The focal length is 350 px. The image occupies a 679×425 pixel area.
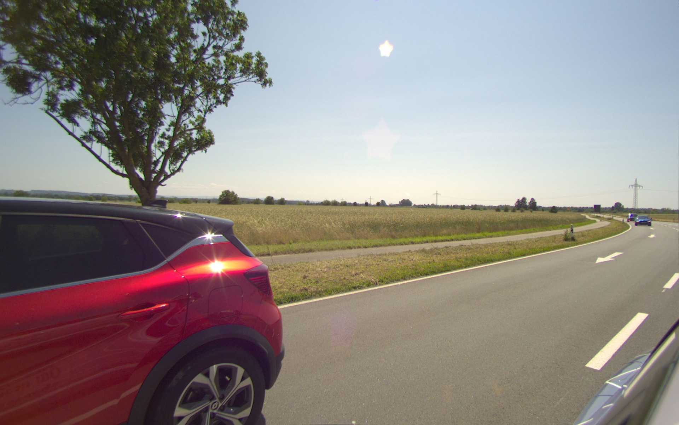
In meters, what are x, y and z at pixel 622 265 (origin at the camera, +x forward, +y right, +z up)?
(10.39, 8.52, -1.63)

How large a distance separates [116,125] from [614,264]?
16203 mm

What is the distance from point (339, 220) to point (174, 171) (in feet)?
34.6

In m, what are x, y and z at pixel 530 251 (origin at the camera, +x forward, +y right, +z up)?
(13.73, 7.65, -1.63)

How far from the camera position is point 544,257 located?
40.7 ft

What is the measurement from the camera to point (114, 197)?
2.24 m

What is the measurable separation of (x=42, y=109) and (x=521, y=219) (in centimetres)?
3619

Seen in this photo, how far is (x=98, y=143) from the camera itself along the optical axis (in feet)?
38.9

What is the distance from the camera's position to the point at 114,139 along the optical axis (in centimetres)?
1113

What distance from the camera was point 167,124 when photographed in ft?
41.3

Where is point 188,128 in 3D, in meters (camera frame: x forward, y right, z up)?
(12.75, -5.33, 2.78)

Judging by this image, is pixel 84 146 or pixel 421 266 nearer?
pixel 421 266

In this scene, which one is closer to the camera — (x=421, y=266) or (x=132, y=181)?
(x=421, y=266)

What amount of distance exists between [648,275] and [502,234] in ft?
59.1

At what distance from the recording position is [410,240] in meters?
19.0

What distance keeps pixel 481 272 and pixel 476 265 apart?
147 centimetres

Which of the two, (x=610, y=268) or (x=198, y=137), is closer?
(x=610, y=268)

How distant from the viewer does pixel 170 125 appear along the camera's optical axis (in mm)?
13738

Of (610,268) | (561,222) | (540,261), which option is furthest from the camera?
(561,222)

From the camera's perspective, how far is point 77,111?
1300 cm

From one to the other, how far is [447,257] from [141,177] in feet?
36.4

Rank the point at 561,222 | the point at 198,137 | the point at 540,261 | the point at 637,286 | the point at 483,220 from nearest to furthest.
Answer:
the point at 637,286, the point at 540,261, the point at 198,137, the point at 483,220, the point at 561,222

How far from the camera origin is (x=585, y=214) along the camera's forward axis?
7235cm
